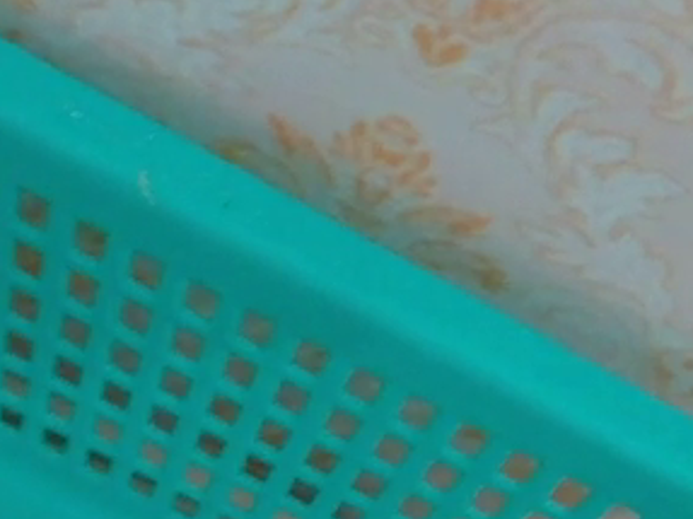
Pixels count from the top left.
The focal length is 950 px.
### between the spot at (3, 300) and the spot at (672, 483) which is further from camera
Use a full sentence.
Checking the spot at (3, 300) against the spot at (672, 483), the farther from the camera turns out to be the spot at (3, 300).

### Please report the distance between the lens and the teal basket @ (467, 380). Use a full sentence.
Measured from the camera, the teal basket @ (467, 380) is 15.4 cm away.

### Is the spot at (406, 368) set back farther from the camera than the spot at (22, 389)? Reply YES or NO.
NO

### What's the camera depth reading for the spot at (76, 276)? Use a full sentence.
The depth of the spot at (76, 276) is 18.5 cm.

### Report the depth value at the spot at (416, 124). Use a full sentence.
The distance between the lens and the spot at (416, 124) is 15.3 cm.

### Estimate the distance between the camera and the spot at (175, 230). Use a full sentence.
The depth of the spot at (175, 230) is 15.9 cm.

